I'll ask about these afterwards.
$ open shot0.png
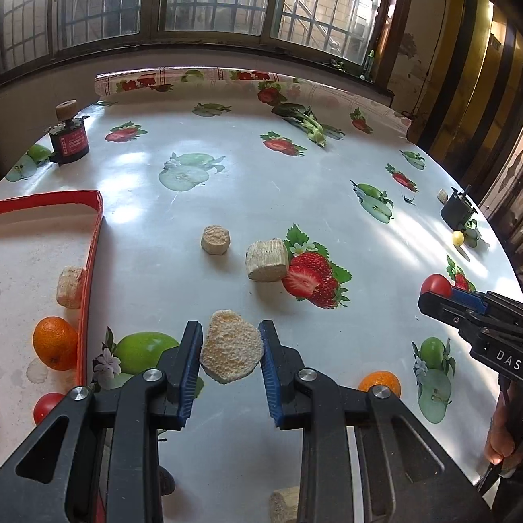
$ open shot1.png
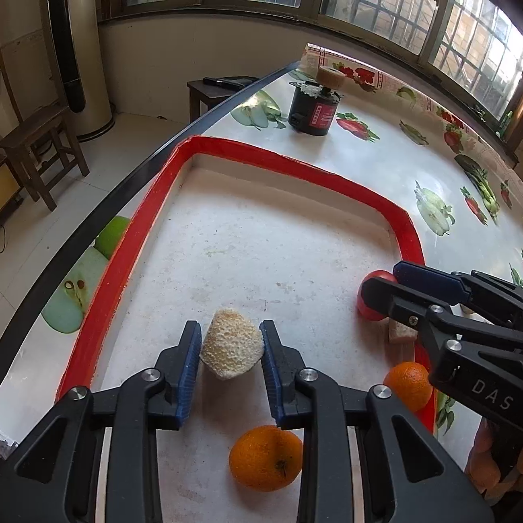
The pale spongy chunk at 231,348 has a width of 1.1 inches.
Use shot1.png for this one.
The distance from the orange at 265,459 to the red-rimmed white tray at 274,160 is 7.6 inches.
